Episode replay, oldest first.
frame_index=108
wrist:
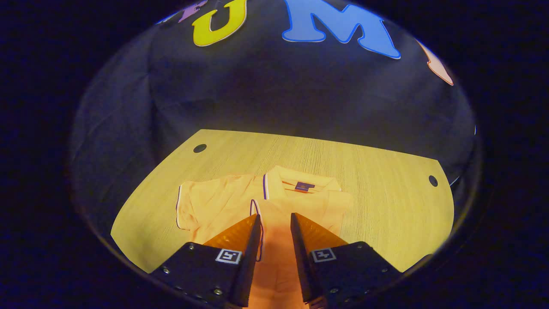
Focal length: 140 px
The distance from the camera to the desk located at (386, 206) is 204 mm.
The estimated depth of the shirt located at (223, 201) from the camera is 259 mm.
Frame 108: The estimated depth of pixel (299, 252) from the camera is 79 mm.
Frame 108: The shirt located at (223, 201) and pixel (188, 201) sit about 96 mm from each other.
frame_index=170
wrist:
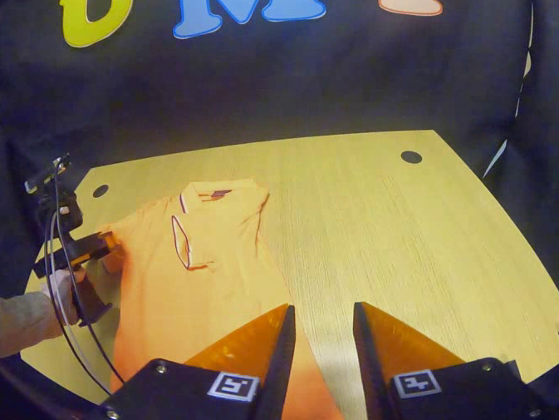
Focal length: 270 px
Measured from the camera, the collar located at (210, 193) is 564 mm away.
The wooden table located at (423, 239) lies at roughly 391 mm from the camera.
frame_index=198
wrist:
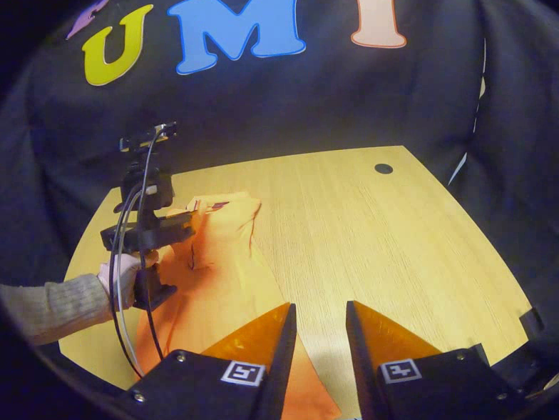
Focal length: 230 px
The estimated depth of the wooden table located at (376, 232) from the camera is 413 mm.
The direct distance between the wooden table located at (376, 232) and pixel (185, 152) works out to 631 mm.
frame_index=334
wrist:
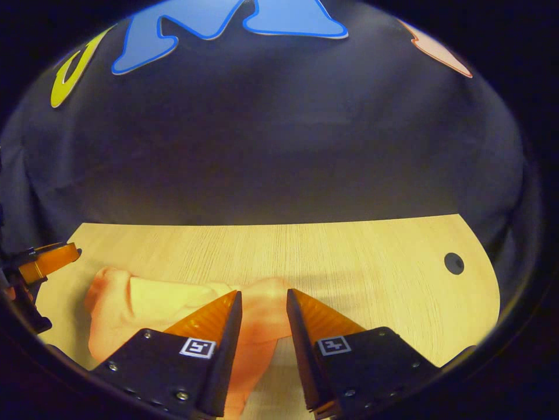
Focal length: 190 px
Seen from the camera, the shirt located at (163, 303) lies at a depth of 188 mm.
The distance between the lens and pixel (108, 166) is 248 mm.
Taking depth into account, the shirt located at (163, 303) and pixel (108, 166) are 316 mm apart.
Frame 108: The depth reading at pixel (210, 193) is 279 mm.
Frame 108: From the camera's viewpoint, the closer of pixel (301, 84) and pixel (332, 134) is pixel (301, 84).
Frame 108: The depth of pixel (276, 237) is 189 mm.
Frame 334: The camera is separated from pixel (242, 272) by 250 mm.
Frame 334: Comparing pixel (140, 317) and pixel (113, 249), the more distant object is pixel (113, 249).
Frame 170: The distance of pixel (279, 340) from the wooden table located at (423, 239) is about 367 mm.
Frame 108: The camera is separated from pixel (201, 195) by 274 mm.
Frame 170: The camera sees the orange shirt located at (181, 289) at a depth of 384 mm.
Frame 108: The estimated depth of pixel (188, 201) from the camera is 260 mm.
